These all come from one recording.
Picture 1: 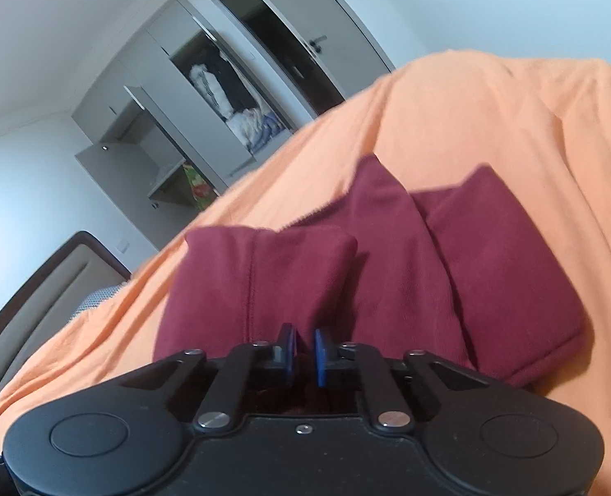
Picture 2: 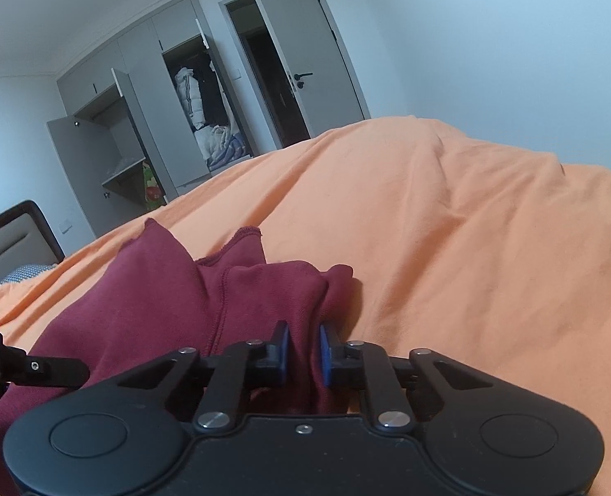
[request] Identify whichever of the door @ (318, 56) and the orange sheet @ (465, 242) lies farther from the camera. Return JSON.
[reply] {"answer": "door"}
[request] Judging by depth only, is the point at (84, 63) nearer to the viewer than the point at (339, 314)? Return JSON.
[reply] {"answer": false}
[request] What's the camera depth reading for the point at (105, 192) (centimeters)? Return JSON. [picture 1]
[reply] {"answer_cm": 252}
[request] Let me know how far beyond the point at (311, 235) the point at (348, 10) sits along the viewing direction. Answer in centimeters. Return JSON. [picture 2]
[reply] {"answer_cm": 183}
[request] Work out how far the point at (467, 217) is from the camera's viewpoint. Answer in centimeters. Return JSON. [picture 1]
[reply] {"answer_cm": 17}
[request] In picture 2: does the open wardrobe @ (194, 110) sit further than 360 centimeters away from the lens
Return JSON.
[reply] {"answer": false}
